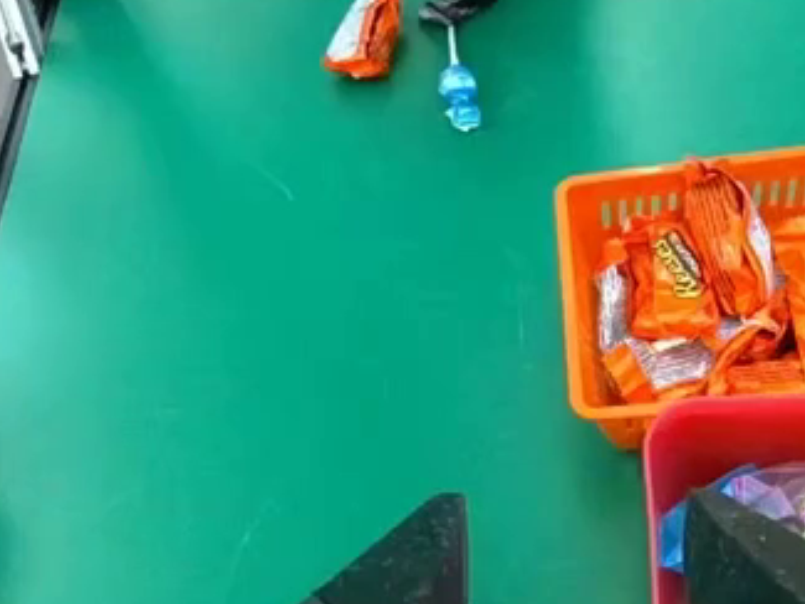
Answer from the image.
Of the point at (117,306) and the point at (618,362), the point at (117,306) is lower.
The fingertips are 0.20 meters off the work surface.
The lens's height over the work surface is 0.31 meters.
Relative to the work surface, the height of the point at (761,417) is 0.06 meters.
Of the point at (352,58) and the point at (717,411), the point at (717,411) is higher.
